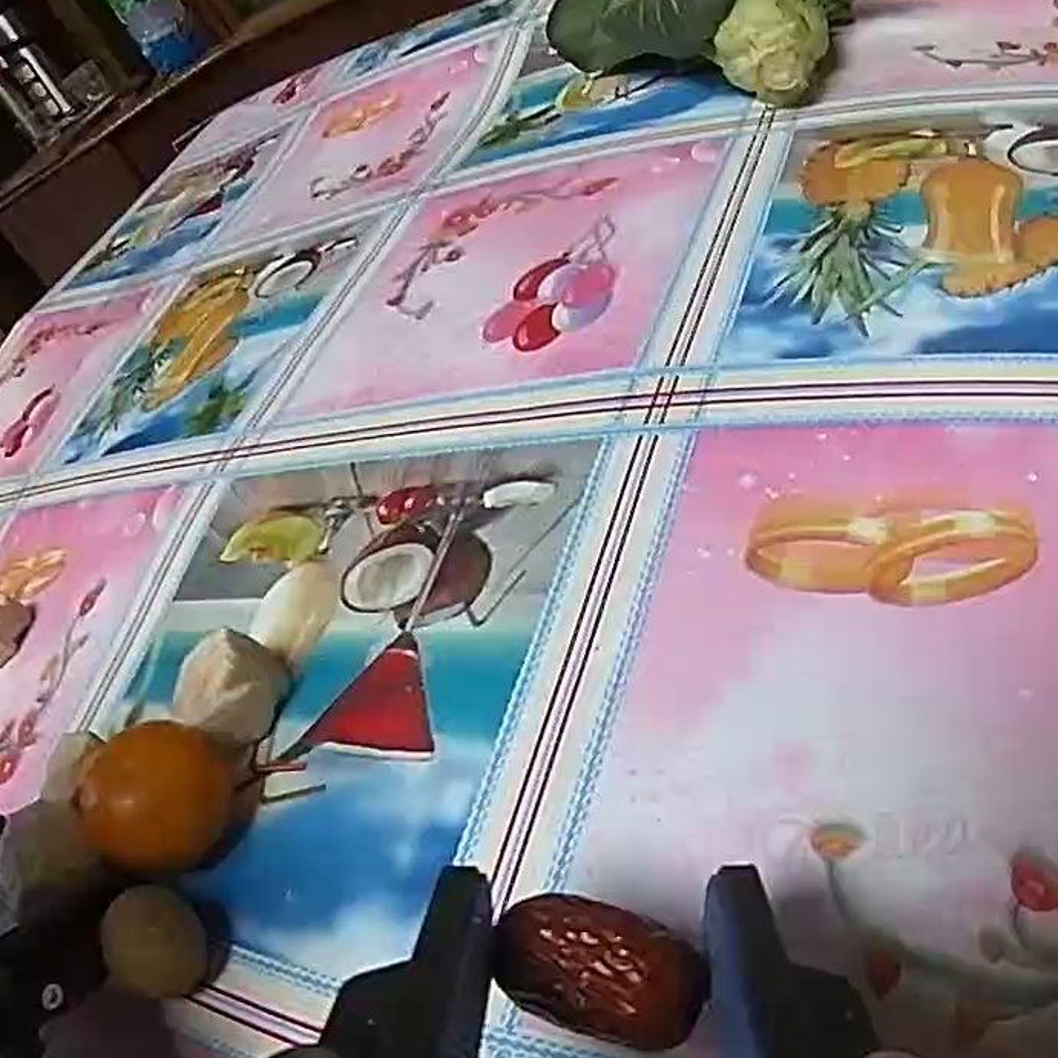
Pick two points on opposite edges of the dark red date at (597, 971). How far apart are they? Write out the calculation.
True size ≈ 1.7 cm
Endpoints: (576, 1034), (619, 907)
Size in the image = sqrt((619 - 576)^2 + (1034 - 907)^2) = 134 px
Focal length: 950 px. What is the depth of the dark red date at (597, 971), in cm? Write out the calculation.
Distance = focal length * true size / size in the image = 950 * 1.7 / 134 = 12.1 cm
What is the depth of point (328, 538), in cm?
22.6
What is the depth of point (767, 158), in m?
0.256
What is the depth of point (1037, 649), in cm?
14.0
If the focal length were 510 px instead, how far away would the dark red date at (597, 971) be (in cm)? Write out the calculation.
Distance = focal length * true size / size in the image = 510 * 1.7 / 134 = 6.5 cm
